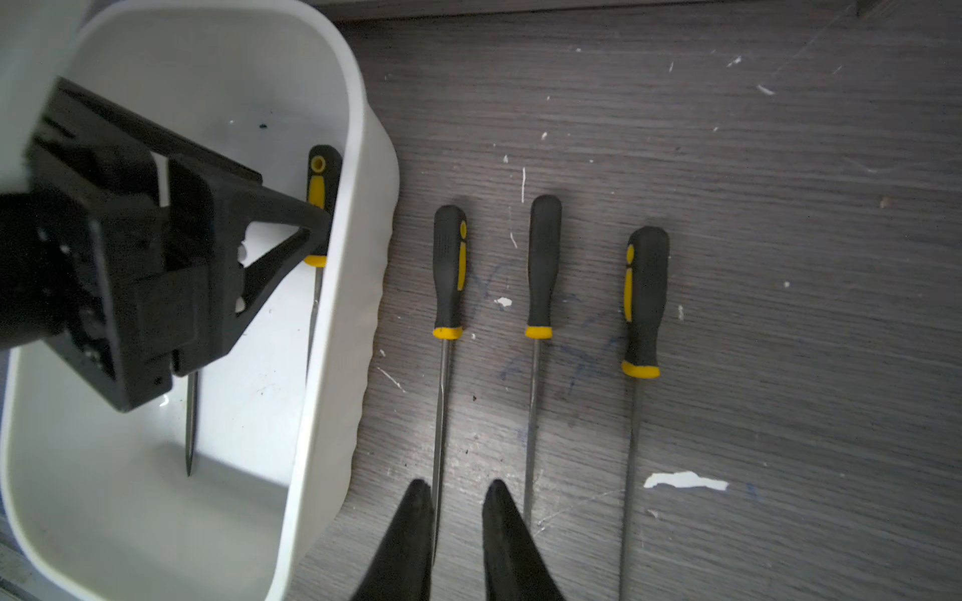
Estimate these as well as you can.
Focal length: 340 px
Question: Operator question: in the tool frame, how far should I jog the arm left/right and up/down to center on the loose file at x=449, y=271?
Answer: left 0.3 in, up 1.1 in

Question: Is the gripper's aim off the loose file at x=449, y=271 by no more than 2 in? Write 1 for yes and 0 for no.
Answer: 1

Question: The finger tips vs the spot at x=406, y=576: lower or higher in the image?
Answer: higher

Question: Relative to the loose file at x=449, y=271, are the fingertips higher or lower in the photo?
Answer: lower

